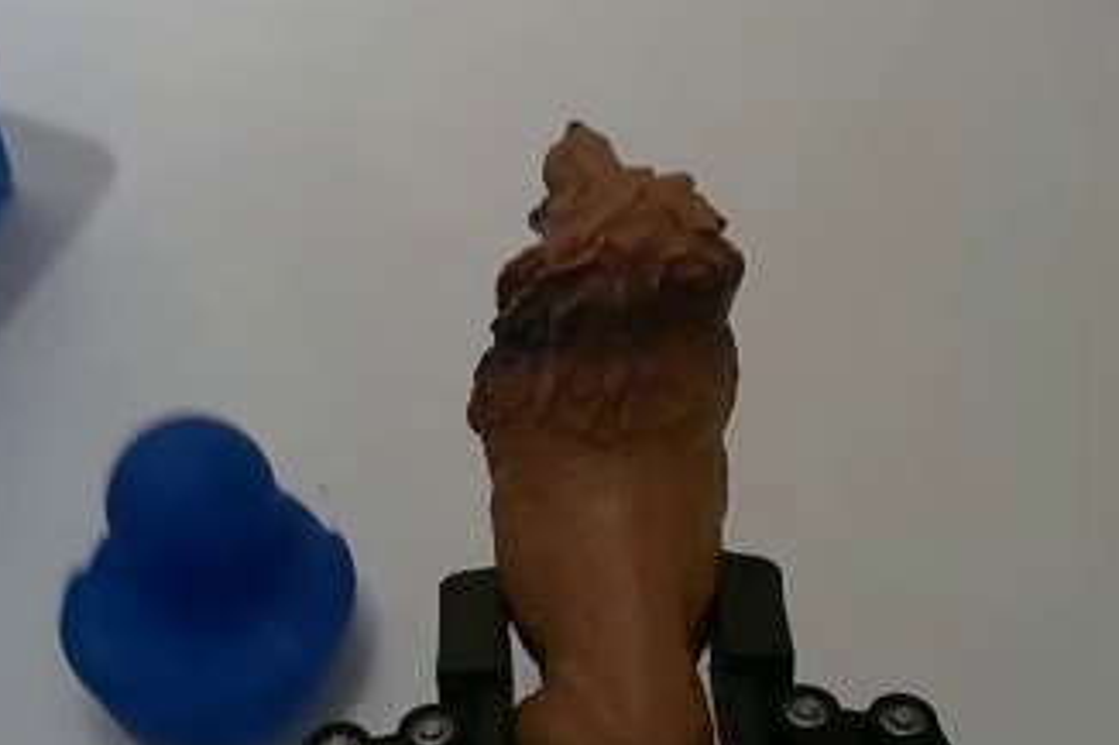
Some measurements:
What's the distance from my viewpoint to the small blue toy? 20.8 cm
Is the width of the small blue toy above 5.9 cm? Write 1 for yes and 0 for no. 0
